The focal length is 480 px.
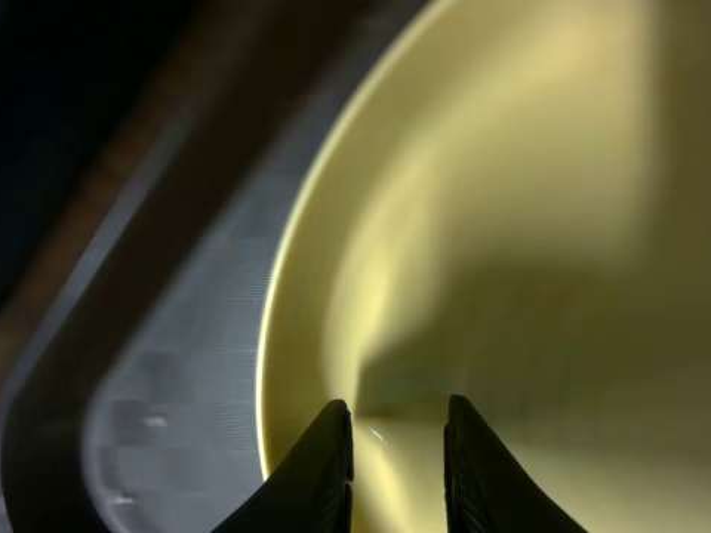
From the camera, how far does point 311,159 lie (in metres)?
0.098

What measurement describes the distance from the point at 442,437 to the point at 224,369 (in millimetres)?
52

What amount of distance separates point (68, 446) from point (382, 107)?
0.117 metres

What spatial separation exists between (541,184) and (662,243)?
0.025 metres

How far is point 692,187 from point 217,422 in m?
0.113

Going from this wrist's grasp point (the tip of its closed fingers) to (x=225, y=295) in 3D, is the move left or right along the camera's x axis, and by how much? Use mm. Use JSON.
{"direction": "left", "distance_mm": 35}

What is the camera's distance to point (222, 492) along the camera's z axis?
0.123m

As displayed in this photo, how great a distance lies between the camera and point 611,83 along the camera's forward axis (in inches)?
3.18

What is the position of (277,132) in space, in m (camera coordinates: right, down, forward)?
(-0.016, -0.027, 0.098)

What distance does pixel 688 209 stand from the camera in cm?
8.2

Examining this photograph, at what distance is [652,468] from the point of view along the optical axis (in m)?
0.093

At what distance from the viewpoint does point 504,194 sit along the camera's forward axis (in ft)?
0.293

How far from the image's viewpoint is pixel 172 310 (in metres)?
0.114

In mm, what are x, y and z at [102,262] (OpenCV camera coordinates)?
(-58, -1, 114)

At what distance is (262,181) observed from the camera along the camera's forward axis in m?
0.102

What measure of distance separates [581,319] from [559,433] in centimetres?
2.5

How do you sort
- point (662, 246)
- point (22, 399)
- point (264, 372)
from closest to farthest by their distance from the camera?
point (662, 246) → point (264, 372) → point (22, 399)

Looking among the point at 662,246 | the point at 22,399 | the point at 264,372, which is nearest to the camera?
the point at 662,246

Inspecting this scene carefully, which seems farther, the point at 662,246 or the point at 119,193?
the point at 119,193

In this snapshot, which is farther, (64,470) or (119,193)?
(64,470)

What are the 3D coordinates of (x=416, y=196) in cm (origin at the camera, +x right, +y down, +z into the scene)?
(1.2, -1.4, 9.3)

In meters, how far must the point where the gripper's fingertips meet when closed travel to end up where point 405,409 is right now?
0.009

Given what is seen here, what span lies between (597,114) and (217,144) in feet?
0.244

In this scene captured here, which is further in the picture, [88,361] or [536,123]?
[88,361]

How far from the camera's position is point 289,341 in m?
0.103

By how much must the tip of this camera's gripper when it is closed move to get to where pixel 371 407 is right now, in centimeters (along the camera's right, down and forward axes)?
(-0.3, -0.4, 0.8)

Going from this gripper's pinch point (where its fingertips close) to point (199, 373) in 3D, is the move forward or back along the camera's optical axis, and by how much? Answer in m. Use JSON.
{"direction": "forward", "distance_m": 0.022}
